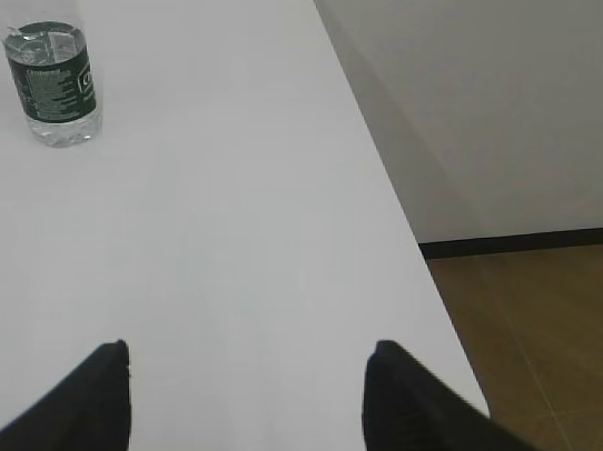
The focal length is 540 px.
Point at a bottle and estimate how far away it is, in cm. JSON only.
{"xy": [42, 38], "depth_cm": 39.0}
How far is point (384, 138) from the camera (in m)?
0.97
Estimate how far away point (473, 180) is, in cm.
111.7
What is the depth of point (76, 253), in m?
0.40
